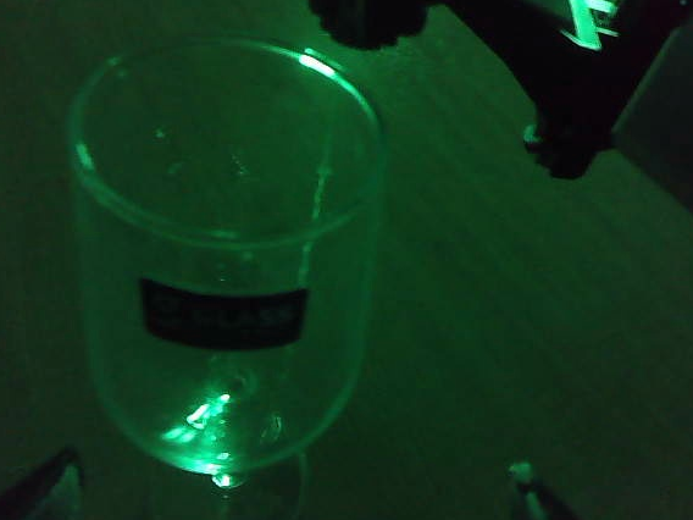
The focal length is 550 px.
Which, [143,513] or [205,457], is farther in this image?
[143,513]

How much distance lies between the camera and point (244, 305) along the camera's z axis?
0.308 ft

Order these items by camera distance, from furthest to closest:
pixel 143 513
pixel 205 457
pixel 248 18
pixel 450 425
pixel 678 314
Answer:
pixel 248 18
pixel 678 314
pixel 450 425
pixel 143 513
pixel 205 457

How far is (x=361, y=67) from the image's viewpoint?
19.69 inches

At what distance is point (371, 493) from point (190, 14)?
0.443 meters

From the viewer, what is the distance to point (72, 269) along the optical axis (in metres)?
0.334

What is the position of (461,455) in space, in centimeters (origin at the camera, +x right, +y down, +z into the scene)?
(6.2, 10.5, 29.9)

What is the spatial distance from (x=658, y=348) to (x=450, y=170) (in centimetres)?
19.0

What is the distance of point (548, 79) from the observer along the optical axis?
0.163 metres

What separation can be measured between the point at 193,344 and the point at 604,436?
291 mm

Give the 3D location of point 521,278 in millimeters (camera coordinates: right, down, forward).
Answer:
(120, 13, 378)

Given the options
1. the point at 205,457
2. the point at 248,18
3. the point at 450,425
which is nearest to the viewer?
the point at 205,457

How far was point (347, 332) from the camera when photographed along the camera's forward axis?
0.329 metres

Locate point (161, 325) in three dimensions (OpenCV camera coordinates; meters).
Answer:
(-0.033, 0.012, 0.098)

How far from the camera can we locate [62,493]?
3.60 inches

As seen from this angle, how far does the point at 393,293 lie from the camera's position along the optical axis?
1.166 ft

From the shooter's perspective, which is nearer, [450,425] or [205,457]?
[205,457]

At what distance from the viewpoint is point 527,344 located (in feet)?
1.139

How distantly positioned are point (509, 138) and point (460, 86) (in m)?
0.074

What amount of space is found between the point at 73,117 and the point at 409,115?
26.1 cm

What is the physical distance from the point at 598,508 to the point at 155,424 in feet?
0.844

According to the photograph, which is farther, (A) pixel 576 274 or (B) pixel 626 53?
(A) pixel 576 274

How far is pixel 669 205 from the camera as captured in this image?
44.8 cm
